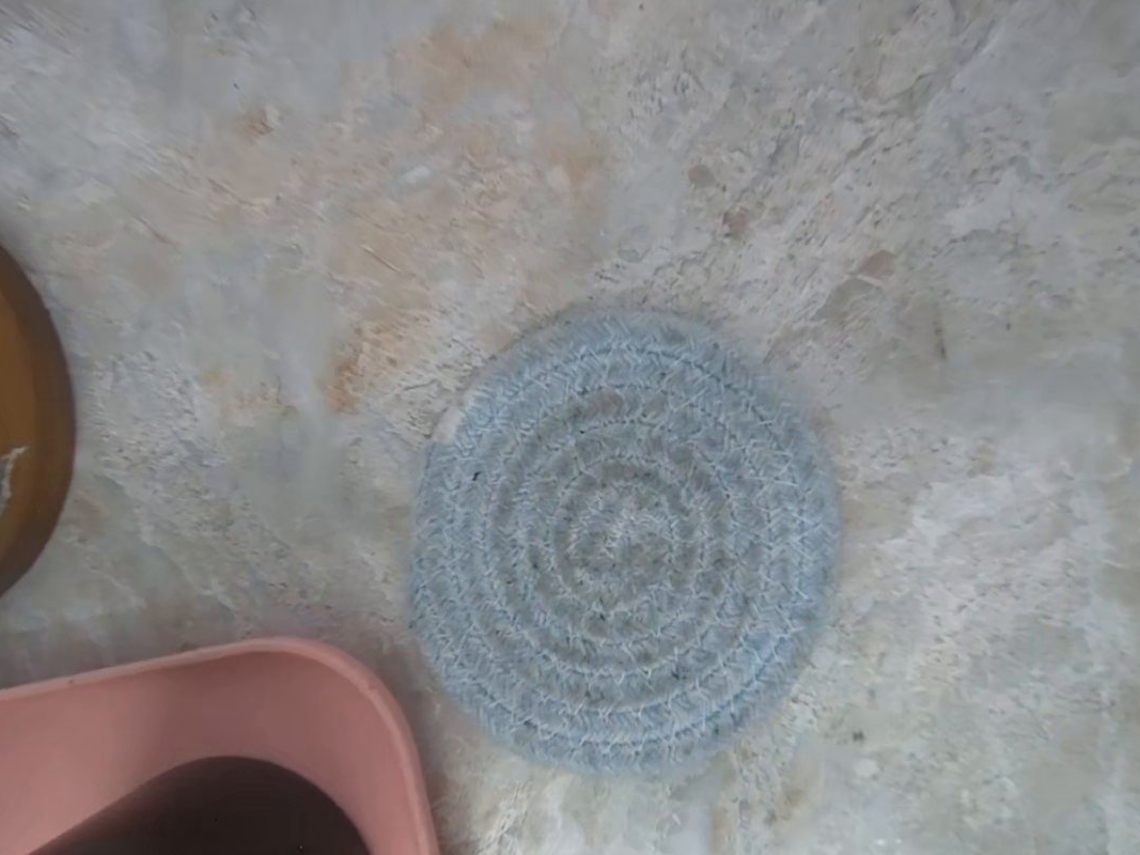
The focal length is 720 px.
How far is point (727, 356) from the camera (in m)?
0.174
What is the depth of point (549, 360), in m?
0.178
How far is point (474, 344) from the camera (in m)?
0.182
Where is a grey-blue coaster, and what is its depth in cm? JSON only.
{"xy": [627, 500], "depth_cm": 18.4}
